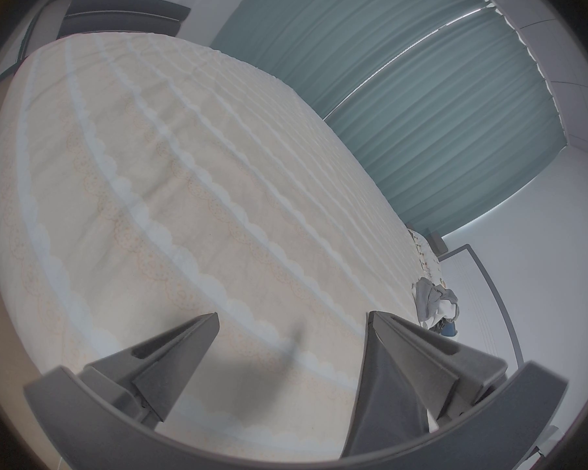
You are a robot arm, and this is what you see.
**Give the depth of the spot at pixel (430, 282) relative to the camera. Use centimetres.**
Looking through the camera, the spot at pixel (430, 282) is about 64.3cm away.

**Give me the range from the camera to the spot at pixel (184, 112). Use centimetres.**
The spot at pixel (184, 112) lies at roughly 17.5cm from the camera.

**Of the two, the spot at pixel (330, 333) and the spot at pixel (438, 247), which is closest to the camera?**
In the depth comparison of the spot at pixel (330, 333) and the spot at pixel (438, 247), the closer one is the spot at pixel (330, 333).

**Find the distance between the spot at pixel (357, 198) and the camera. Use centimetres.**
Seen from the camera, the spot at pixel (357, 198) lies at a depth of 52.0cm.

**What's the range from the camera to the spot at pixel (327, 89) in centimetres?**
The spot at pixel (327, 89) is at a depth of 117.5cm.

